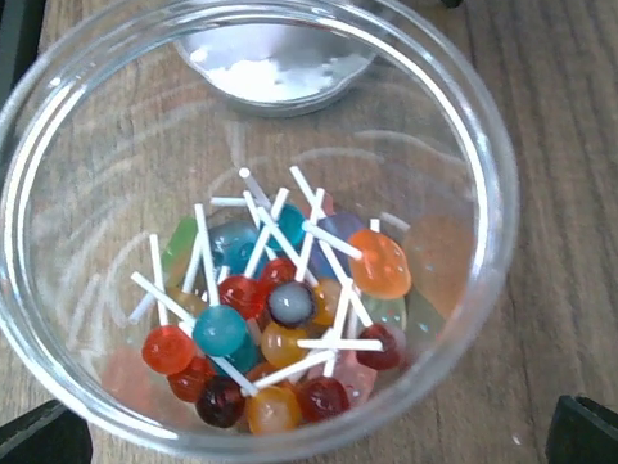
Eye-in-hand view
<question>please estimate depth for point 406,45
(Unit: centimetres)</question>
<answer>Looks like 9.4 cm.</answer>
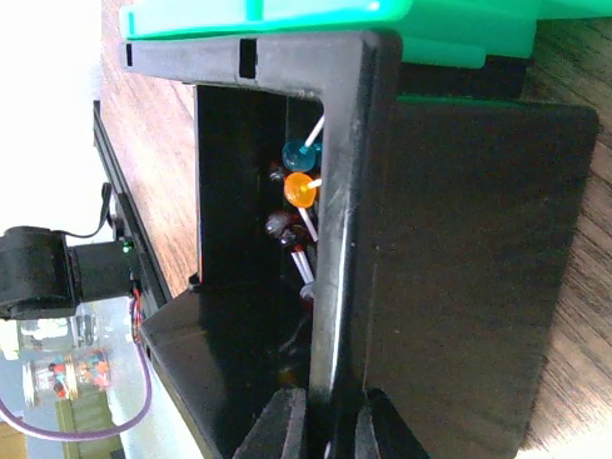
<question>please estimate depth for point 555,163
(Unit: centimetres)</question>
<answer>Looks like 10.5 cm.</answer>
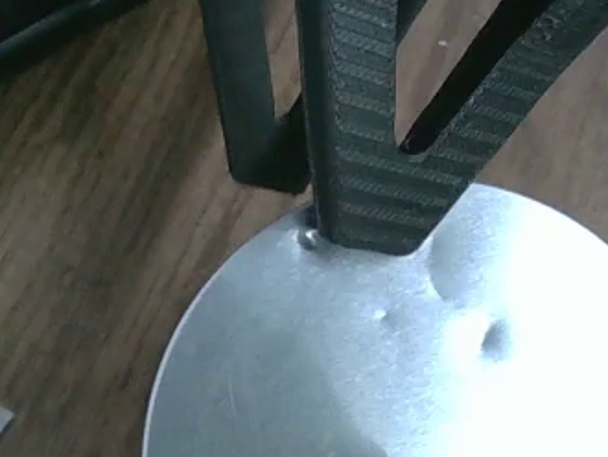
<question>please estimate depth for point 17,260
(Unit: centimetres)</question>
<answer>Looks like 20.7 cm.</answer>
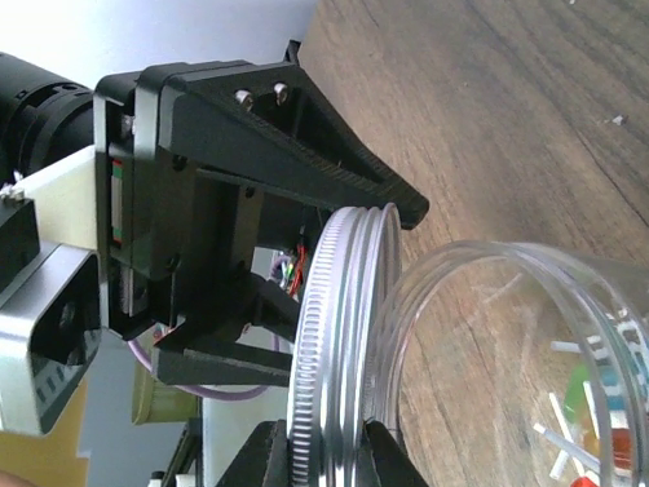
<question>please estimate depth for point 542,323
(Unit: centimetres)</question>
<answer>Looks like 21.6 cm.</answer>
